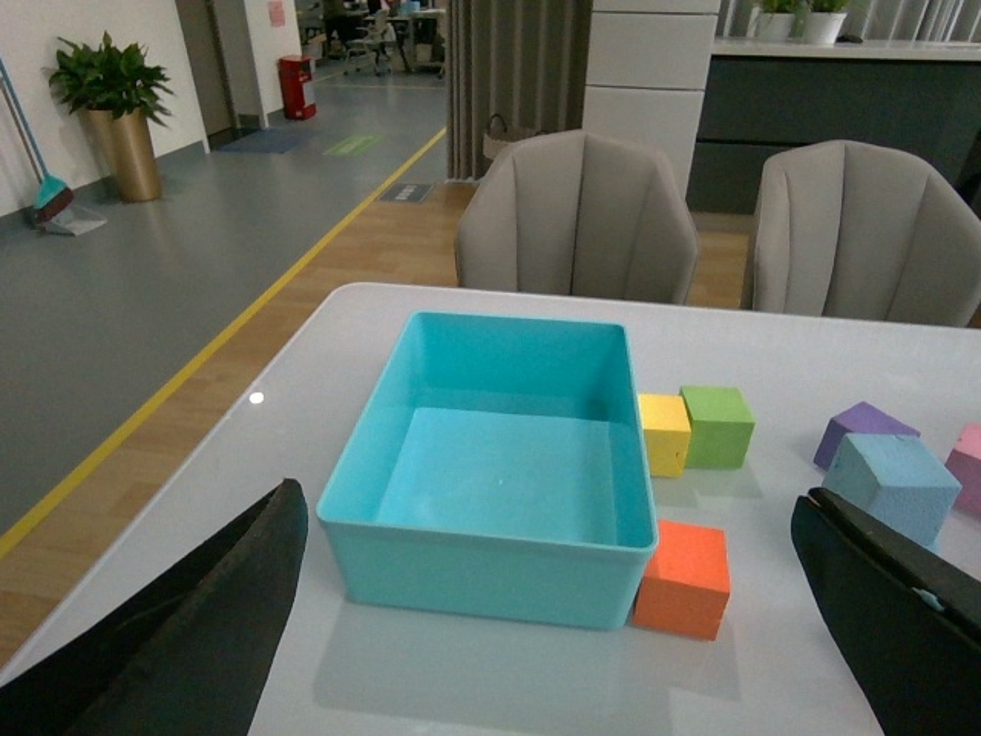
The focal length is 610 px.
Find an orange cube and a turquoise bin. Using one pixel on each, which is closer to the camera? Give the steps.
Orange cube: at (682, 597), depth ≈ 44.4 cm
Turquoise bin: at (488, 489), depth ≈ 60.3 cm
Depths: 44.4 < 60.3
Answer: orange cube
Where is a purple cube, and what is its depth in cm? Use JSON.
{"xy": [863, 420], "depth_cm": 59.6}
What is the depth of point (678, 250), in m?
1.032
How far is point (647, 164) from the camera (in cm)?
101.2
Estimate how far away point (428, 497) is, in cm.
59.3
